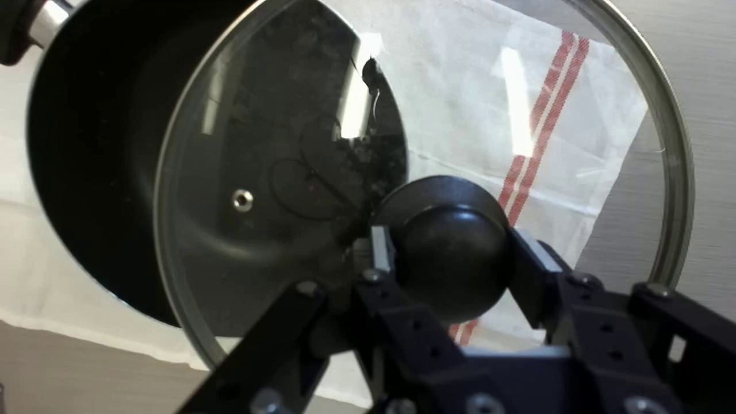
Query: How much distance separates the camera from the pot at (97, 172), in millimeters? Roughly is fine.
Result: 335
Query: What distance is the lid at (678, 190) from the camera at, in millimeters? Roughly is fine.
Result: 194
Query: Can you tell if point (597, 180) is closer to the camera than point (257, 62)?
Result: Nope
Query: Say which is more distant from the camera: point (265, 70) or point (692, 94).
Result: point (692, 94)
